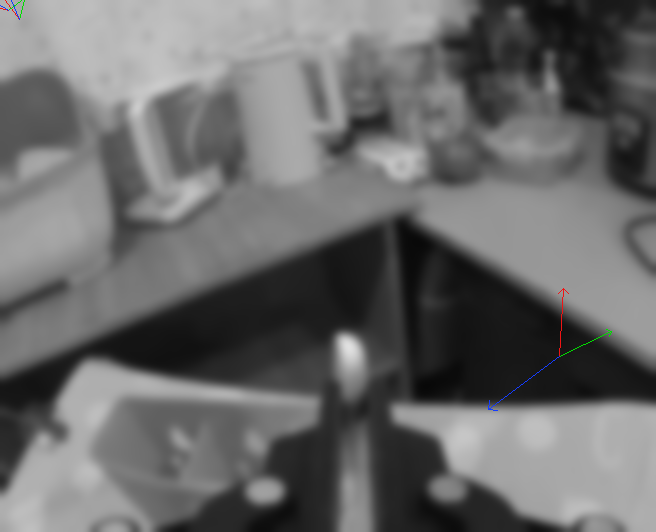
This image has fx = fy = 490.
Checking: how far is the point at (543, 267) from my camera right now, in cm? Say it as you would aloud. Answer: fifty-five centimetres
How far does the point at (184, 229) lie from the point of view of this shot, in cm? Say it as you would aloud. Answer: seventy-six centimetres
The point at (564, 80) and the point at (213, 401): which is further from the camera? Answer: the point at (564, 80)
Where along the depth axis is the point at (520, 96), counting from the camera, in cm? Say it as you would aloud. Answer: eighty-seven centimetres
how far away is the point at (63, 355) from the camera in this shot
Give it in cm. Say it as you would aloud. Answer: fifty-nine centimetres
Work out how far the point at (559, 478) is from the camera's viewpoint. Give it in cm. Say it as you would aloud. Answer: thirty-two centimetres
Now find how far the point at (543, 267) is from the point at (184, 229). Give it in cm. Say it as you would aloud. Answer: fifty-three centimetres
